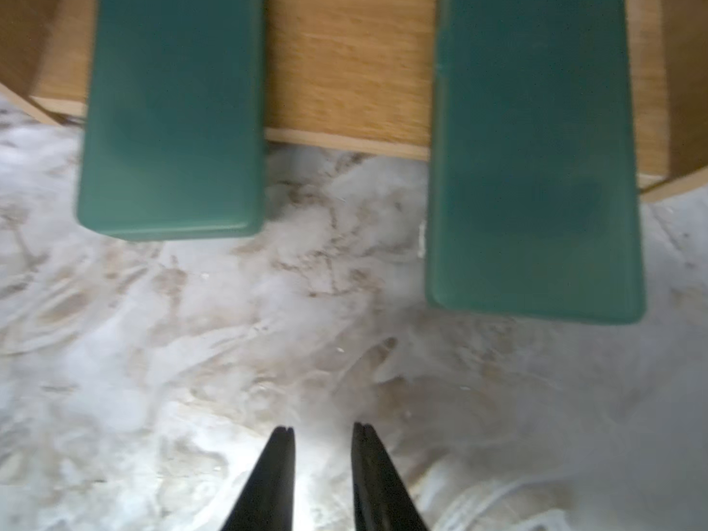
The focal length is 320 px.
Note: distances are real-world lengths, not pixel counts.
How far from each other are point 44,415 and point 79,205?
10.2 centimetres

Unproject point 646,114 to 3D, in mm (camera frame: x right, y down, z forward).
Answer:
(131, -64, 158)

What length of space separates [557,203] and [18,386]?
0.831 feet

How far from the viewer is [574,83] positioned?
0.132 meters

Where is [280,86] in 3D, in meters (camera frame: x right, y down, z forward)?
(-0.037, -0.082, 0.155)

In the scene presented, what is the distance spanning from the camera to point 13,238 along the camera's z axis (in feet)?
0.519

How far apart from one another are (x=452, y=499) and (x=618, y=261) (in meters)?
0.112

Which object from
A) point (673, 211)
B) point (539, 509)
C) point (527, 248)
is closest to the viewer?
point (527, 248)

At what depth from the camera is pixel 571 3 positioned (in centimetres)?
13.6

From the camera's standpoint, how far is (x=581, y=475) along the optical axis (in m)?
0.153

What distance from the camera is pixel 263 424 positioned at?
0.150 metres

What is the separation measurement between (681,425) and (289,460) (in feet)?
0.572

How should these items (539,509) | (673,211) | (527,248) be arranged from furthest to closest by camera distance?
(673,211)
(539,509)
(527,248)

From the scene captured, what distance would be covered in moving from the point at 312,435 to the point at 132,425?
0.086 metres

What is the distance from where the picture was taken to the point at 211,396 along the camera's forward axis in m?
0.151

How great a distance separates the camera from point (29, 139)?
6.60 inches

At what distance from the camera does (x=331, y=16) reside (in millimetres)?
162

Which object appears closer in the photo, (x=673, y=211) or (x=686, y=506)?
(x=686, y=506)

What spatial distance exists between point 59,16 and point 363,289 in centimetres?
20.7

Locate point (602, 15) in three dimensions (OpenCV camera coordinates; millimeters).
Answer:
(97, -92, 136)

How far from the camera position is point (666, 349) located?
0.533 feet

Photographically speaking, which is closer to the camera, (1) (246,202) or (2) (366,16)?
(1) (246,202)

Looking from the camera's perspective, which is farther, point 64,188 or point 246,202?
point 64,188
